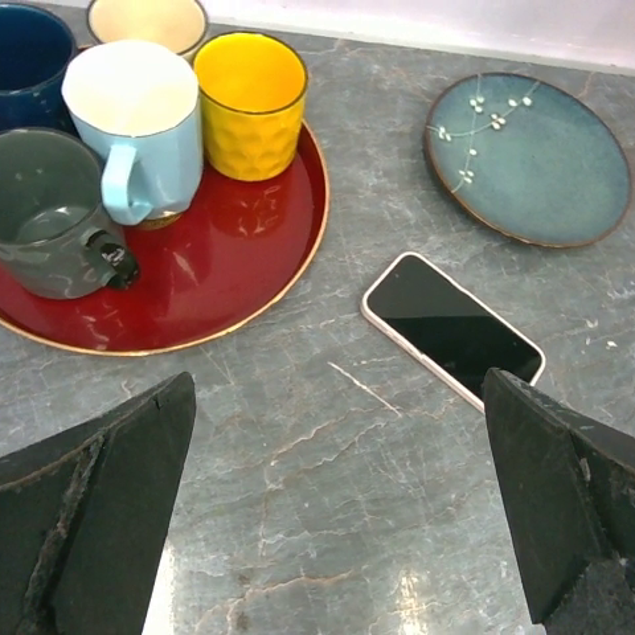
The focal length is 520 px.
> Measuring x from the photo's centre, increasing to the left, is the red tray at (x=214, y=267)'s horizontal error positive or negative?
positive
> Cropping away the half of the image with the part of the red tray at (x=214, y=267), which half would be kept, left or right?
right
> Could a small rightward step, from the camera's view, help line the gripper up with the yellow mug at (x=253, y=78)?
no
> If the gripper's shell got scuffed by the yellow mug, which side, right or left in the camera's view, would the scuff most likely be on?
left
